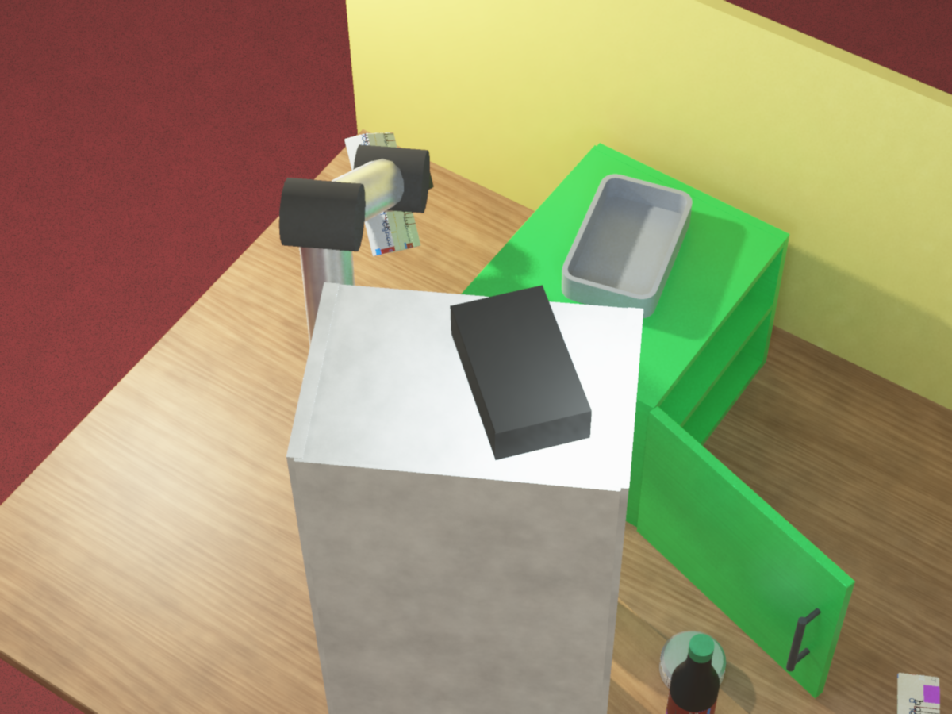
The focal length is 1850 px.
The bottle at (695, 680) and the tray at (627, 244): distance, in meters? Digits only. 0.61
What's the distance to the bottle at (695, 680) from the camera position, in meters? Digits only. 2.23
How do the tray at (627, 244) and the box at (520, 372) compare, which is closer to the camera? box
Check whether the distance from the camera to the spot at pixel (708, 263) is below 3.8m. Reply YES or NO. YES
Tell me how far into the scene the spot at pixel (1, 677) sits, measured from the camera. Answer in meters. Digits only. 3.24
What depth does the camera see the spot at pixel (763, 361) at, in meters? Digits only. 2.72
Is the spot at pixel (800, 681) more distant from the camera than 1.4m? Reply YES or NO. YES
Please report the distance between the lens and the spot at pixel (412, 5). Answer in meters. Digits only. 2.74
